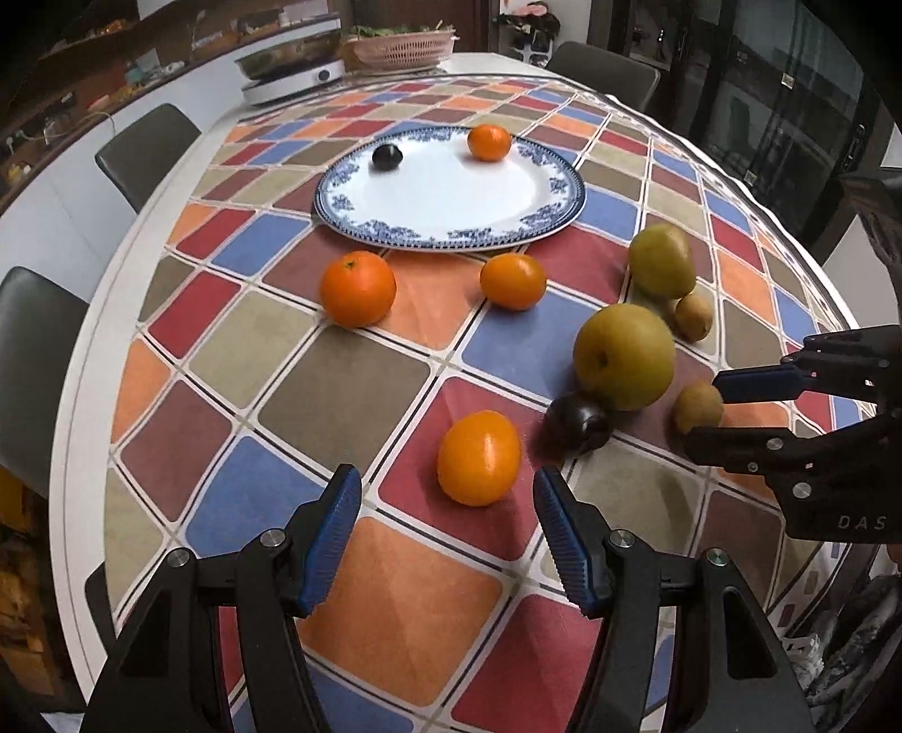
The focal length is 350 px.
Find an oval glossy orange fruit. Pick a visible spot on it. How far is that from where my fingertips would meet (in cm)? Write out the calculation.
Where the fingertips would meet: at (446, 473), depth: about 13.1 cm
Oval glossy orange fruit: at (480, 458), depth: about 12.1 cm
Forward = object depth - fingertip depth = 12.1 - 13.1 = -1.0 cm
Right of the fingertips: about 1.2 cm
Down from the fingertips: about -0.8 cm
Straight-line distance = sqrt(forward^2 + right^2 + down^2) = sqrt((-1.0)^2 + 1.2^2 + (-0.8)^2) = 1.8 cm
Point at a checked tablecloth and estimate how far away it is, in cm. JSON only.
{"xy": [344, 394], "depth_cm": 16.2}
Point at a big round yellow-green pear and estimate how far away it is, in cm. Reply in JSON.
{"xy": [624, 354], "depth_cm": 12.4}
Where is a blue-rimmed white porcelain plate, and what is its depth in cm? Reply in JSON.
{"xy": [451, 225], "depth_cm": 21.4}
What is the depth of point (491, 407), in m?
0.158
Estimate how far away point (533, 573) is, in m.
0.122
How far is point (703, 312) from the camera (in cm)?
15.7
